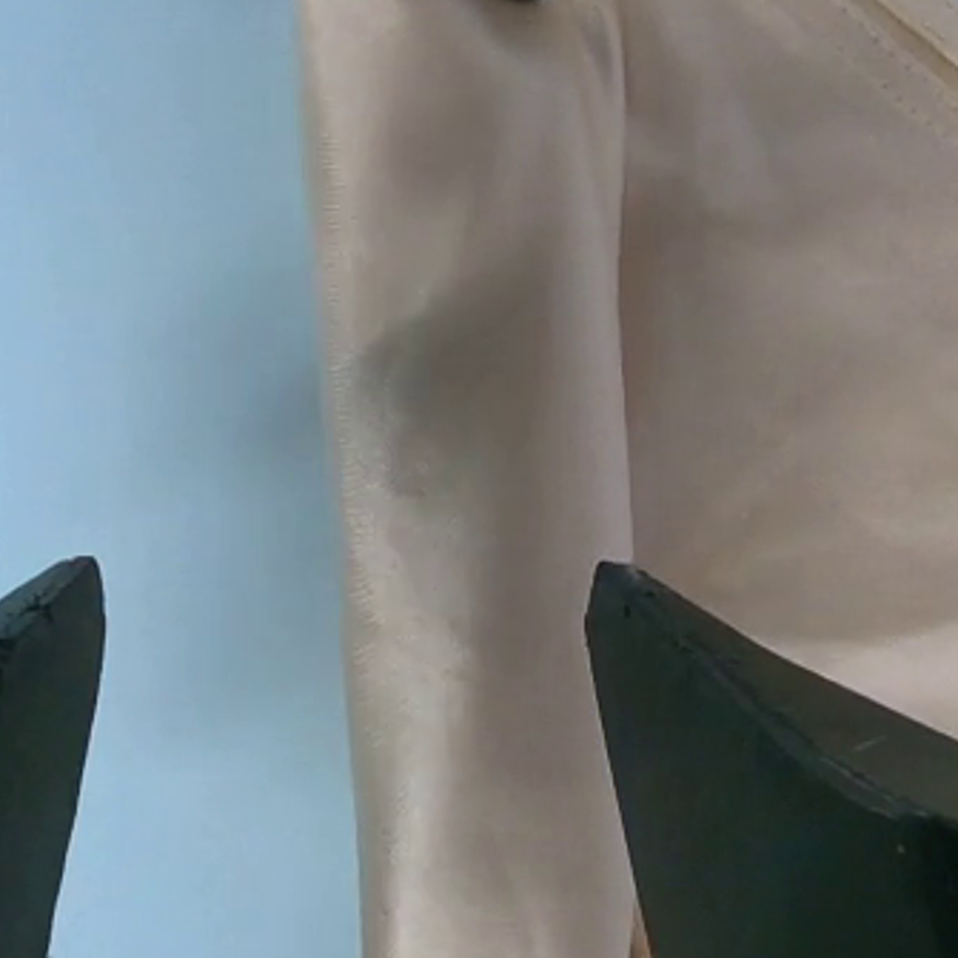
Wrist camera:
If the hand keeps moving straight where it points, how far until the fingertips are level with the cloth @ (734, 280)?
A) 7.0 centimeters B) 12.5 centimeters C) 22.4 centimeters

A

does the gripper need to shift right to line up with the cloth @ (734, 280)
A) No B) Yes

B

